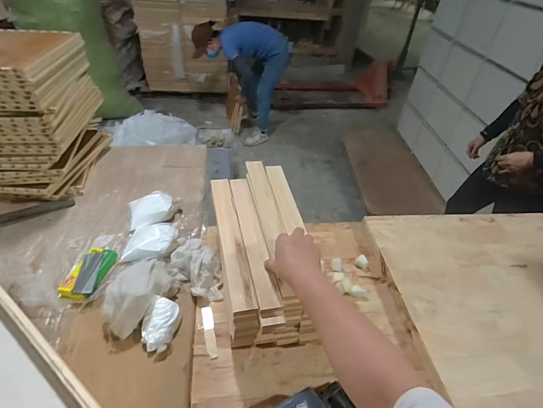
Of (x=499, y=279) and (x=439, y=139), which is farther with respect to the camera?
(x=439, y=139)

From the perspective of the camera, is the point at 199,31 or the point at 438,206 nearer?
the point at 438,206

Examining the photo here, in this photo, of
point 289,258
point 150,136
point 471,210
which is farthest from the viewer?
point 150,136

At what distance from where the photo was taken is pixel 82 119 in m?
0.929

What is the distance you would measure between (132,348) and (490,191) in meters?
1.498

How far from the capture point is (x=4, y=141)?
2.588ft

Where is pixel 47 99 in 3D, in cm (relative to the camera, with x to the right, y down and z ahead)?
(-52.0, -24.1, 78.1)

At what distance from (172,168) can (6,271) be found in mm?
510

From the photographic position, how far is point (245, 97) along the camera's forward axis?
260.5 cm

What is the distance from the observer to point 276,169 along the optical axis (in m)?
0.839

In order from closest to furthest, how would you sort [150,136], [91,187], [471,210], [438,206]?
[91,187]
[471,210]
[438,206]
[150,136]

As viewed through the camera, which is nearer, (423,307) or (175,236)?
(423,307)

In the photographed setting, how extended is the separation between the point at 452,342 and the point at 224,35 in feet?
7.621

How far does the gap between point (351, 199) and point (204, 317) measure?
72.45 inches

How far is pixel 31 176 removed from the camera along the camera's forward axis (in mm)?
836

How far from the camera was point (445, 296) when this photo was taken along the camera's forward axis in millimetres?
702

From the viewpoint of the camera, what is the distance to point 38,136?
79.3 centimetres

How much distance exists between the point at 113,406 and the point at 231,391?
187 mm

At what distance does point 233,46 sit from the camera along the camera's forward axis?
2.361m

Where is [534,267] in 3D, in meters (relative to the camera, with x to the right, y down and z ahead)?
(0.628, 0.152, 0.801)

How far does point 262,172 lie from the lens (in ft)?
2.691

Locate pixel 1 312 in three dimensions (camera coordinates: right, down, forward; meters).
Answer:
(-0.298, 0.119, 0.370)

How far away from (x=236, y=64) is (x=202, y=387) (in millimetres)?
2414
